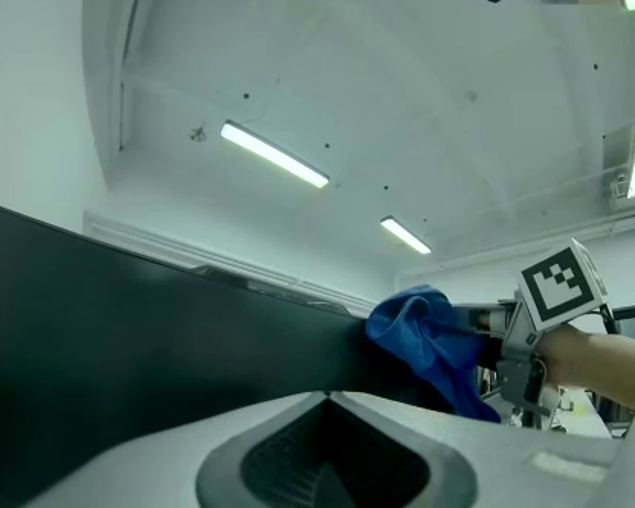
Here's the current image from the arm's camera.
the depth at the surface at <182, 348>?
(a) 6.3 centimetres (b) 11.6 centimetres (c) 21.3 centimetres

b

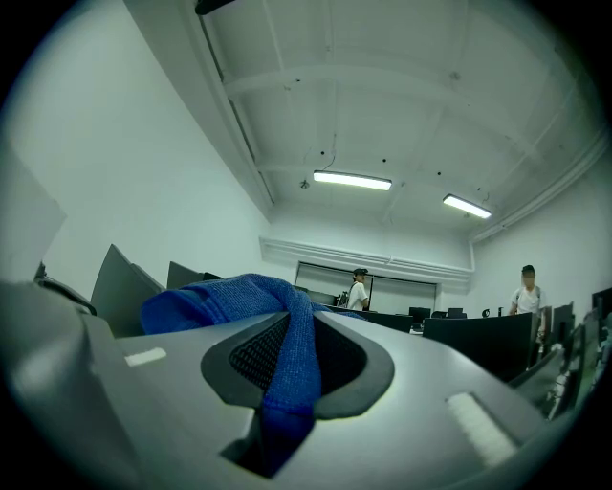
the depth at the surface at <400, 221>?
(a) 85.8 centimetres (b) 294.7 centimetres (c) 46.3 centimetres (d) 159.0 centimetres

b

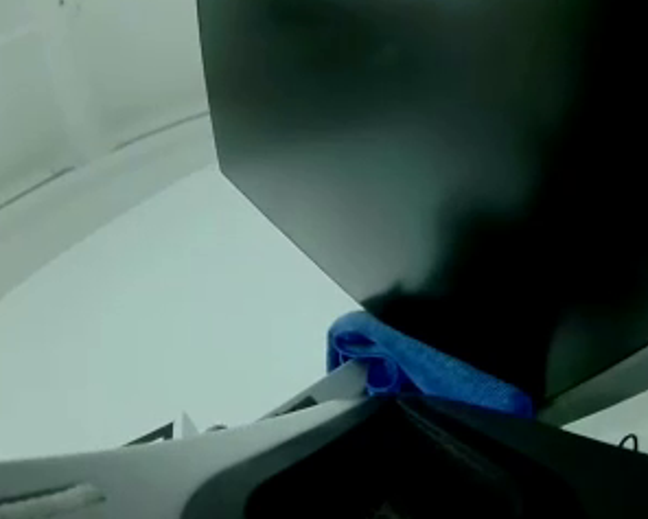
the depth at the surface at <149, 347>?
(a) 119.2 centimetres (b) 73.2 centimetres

a

